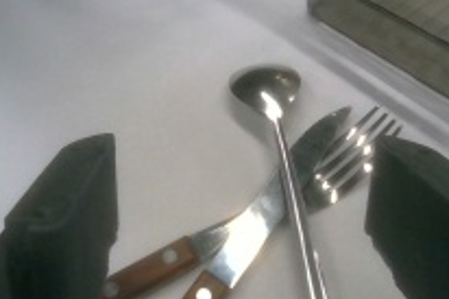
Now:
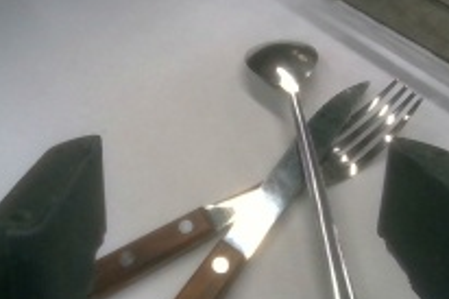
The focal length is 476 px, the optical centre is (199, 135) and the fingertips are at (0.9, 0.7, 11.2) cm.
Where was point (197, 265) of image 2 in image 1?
[181, 296]
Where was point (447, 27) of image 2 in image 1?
[427, 51]
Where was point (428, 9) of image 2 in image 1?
[407, 34]
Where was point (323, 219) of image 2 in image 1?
[304, 245]
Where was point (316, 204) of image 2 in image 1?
[297, 231]
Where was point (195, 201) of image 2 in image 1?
[179, 230]
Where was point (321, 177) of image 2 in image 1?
[303, 205]
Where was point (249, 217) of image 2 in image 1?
[236, 242]
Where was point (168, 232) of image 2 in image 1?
[152, 262]
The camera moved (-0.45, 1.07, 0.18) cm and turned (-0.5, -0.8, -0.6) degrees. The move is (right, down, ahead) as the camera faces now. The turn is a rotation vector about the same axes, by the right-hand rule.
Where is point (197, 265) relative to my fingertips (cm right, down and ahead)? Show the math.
In image 1: (181, 296)
Lens distortion: small
Without the rotation = (181, 296) rotated by (0.5, 0.8, 0.6) degrees = (186, 291)
Shift in y = 291 − 265 = 26 px
Pixels from centre = 291 − 135 = 156 px
Depth = (focal length × move down − pixels from centre × move ahead) / shift = (476 × 1.07 − 156 × 0.18) / 26 = (509.32 − 28.08) / 26 = 481.24 / 26 = 18.5 cm
Right of the camera = (x − centre x) × depth / focal length = (197 − 199) × 18.5 / 476 = -0.1 cm
Down from the camera = (y − centre y) × depth / focal length = (265 − 135) × 18.5 / 476 = 5.1 cm
From the fingertips = (right, down, depth) − fingertips = (-0.1, 5.1, 18.5) − (0.9, 0.7, 11.2) = (-1.0, 4.4, 7.3) cm
Would closing now pinch that exact spot? no
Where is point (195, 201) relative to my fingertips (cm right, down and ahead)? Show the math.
In image 1: (179, 230)
Lens distortion: small
Without the rotation = (179, 230) rotated by (0.5, 0.8, 0.6) degrees = (185, 225)
Shift in y = 225 − 201 = 24 px
Pixels from centre = 225 − 135 = 90 px
Depth = (focal length × move down − pixels from centre × move ahead) / shift = (476 × 1.07 − 90 × 0.18) / 24 = (509.32 − 16.2) / 24 = 493.12 / 24 = 20.5 cm
Right of the camera = (x − centre x) × depth / focal length = (195 − 199) × 20.5 / 476 = -0.2 cm
Down from the camera = (y − centre y) × depth / focal length = (201 − 135) × 20.5 / 476 = 2.8 cm
From the fingertips = (right, down, depth) − fingertips = (-0.2, 2.8, 20.5) − (0.9, 0.7, 11.2) = (-1.1, 2.1, 9.3) cm
Would closing now pinch that exact spot? no
